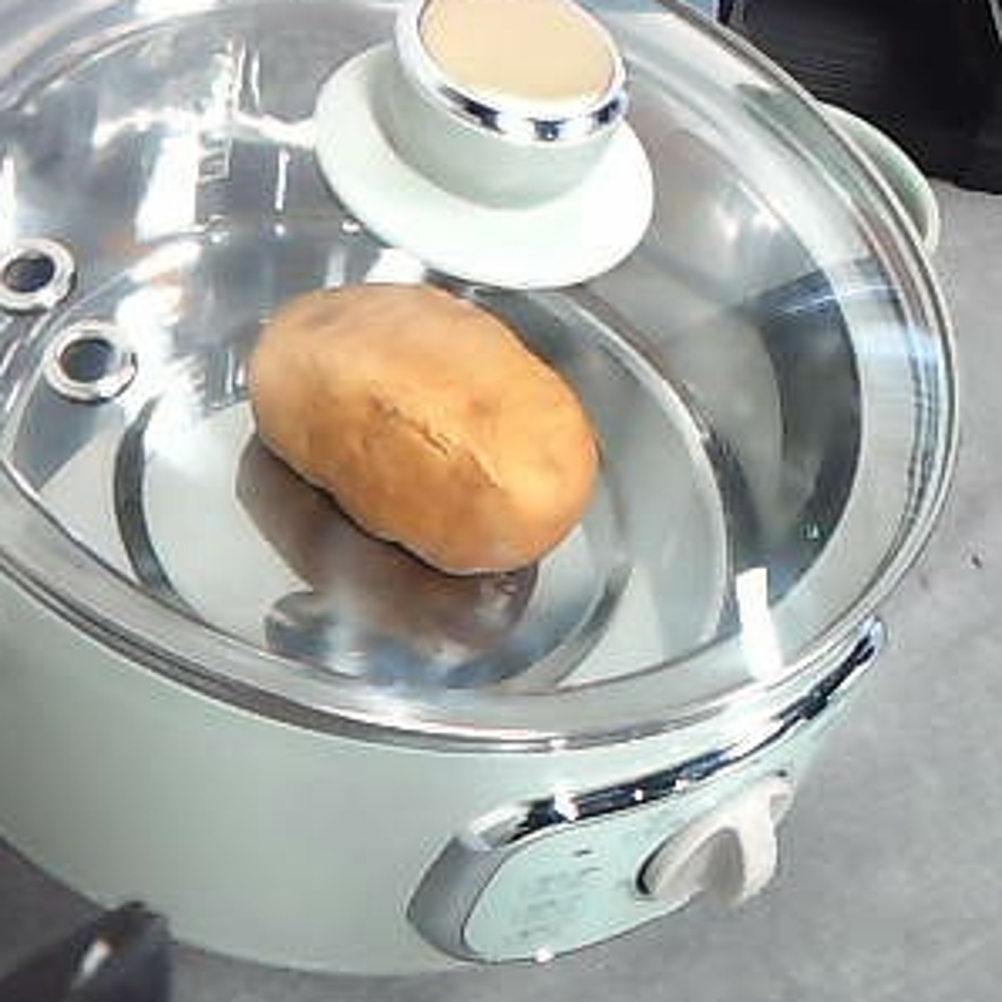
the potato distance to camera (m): 0.363
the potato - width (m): 0.063
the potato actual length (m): 0.091
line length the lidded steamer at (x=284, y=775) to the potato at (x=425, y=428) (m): 0.107
